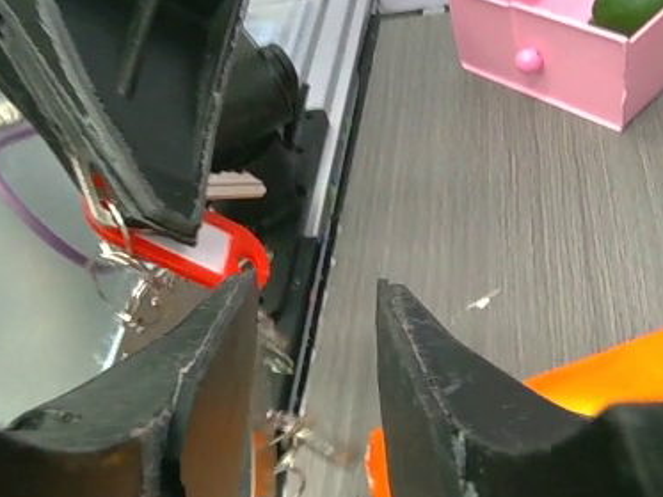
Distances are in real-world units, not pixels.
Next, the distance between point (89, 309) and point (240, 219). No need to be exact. 127mm
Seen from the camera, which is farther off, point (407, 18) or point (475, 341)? Point (407, 18)
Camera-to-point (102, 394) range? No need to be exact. 83mm
